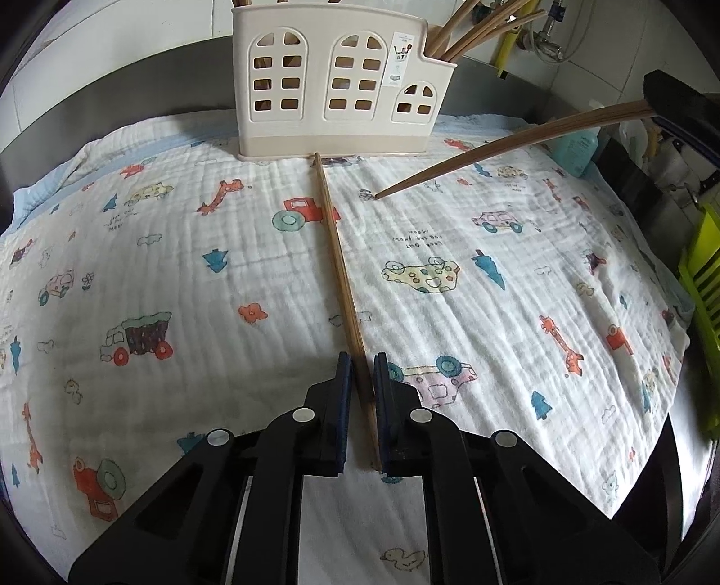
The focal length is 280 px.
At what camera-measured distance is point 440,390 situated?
126 mm

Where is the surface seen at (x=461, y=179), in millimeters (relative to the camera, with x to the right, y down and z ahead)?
(97, -110, 245)

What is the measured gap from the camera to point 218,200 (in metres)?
0.178

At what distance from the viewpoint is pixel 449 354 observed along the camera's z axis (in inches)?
5.44

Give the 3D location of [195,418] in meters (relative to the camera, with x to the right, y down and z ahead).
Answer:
(-0.076, 0.058, 0.100)

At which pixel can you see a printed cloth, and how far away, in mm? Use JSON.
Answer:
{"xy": [135, 270], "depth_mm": 133}

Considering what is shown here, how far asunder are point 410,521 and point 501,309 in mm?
133

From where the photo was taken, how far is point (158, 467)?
0.081 meters

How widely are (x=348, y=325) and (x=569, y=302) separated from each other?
0.177 metres

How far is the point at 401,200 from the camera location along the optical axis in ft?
0.667

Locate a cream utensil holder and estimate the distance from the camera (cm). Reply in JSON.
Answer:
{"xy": [342, 90], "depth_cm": 18.0}

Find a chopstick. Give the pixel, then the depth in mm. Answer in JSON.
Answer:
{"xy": [335, 252], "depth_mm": 160}

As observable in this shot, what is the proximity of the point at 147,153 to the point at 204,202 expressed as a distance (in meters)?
0.150

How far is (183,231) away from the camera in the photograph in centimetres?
15.7

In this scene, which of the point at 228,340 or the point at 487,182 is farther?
the point at 487,182

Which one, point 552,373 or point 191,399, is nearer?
point 191,399

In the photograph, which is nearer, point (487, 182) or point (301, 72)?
point (301, 72)

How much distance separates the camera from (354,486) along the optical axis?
0.096 m

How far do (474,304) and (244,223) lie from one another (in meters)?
0.156

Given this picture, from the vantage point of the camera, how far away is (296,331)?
0.439 feet
